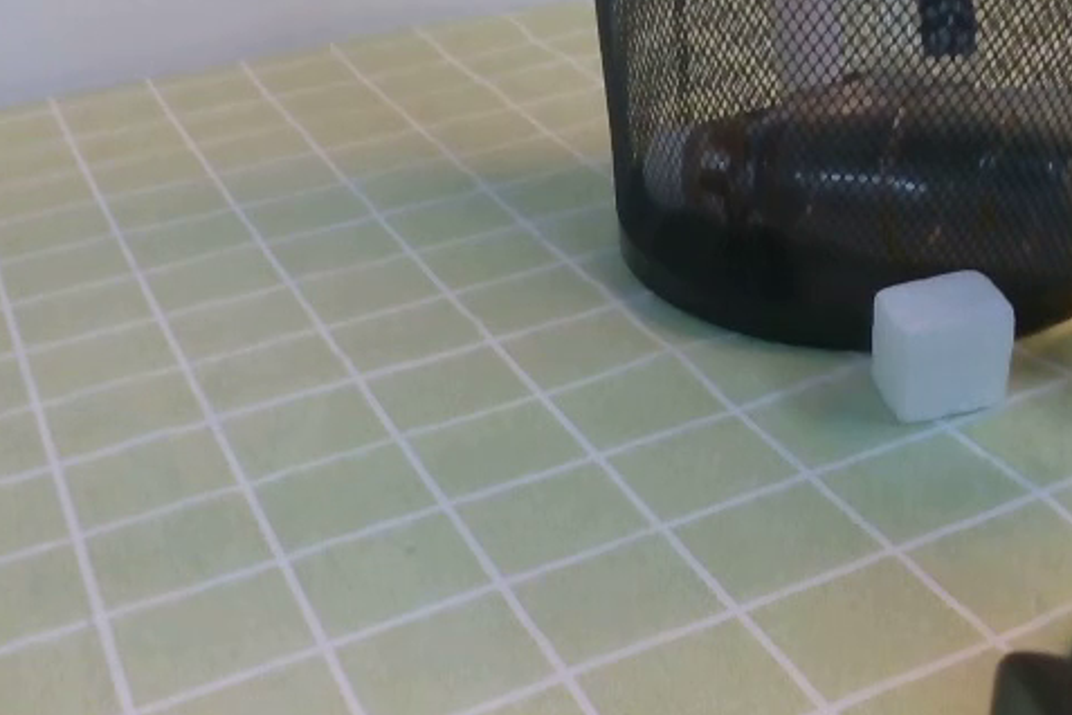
In camera coordinates, the cube has a depth of 38 cm.
The true width of the cube is 4 cm.
